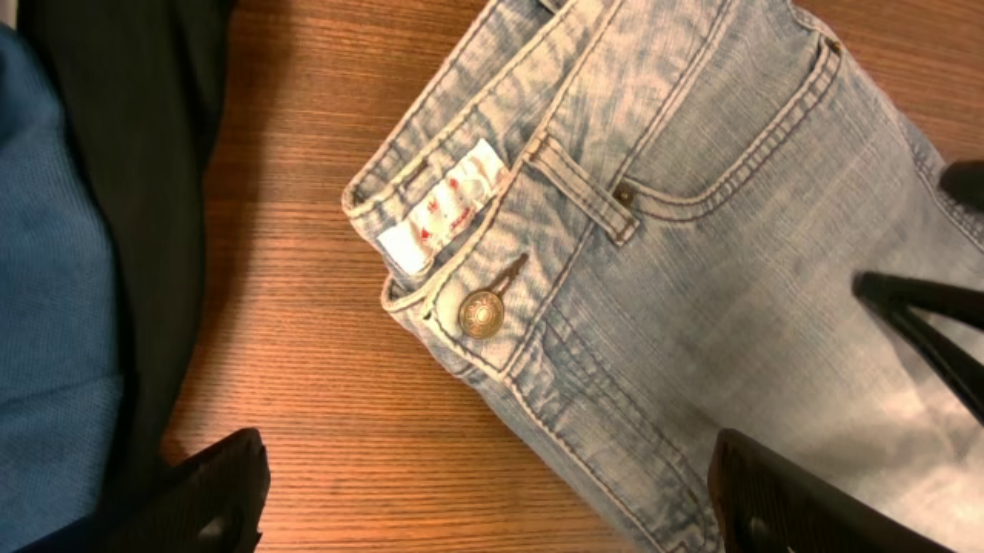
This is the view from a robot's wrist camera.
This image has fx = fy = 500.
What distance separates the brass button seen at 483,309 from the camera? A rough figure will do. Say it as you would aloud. Eighteen centimetres
